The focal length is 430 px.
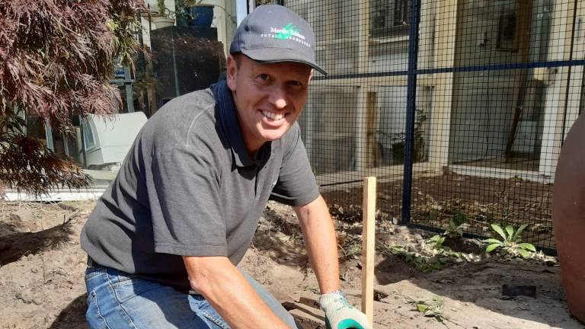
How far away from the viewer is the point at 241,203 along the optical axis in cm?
154

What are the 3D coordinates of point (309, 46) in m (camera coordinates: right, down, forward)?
(0.06, -0.38, 1.40)

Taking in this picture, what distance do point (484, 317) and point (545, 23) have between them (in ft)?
15.6

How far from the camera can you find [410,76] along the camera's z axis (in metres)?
4.25

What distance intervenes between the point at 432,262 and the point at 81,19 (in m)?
3.16

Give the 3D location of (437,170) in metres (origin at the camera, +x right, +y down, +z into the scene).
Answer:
(2.06, 0.08, 6.12)

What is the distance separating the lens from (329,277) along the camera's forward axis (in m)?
1.86

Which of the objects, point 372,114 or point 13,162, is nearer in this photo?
point 13,162

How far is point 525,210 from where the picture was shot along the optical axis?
15.1ft

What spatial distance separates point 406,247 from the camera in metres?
3.97

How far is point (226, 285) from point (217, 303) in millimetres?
63

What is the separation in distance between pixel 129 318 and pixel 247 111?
800 millimetres

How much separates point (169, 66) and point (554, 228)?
15.7 ft

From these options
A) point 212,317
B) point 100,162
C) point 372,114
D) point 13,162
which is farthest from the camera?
point 372,114

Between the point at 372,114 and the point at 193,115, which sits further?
the point at 372,114

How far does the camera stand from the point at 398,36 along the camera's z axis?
5.80 meters

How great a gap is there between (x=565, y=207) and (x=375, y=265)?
1753 mm

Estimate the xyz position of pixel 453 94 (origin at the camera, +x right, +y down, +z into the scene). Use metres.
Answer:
(2.25, -0.97, 6.01)

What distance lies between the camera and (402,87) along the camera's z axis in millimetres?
6020

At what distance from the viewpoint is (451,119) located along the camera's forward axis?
6.19 m

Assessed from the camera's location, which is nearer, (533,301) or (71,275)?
(533,301)

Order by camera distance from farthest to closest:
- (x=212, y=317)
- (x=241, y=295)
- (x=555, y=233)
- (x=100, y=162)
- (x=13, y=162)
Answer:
(x=100, y=162), (x=13, y=162), (x=555, y=233), (x=212, y=317), (x=241, y=295)

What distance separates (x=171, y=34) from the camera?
5.61 m
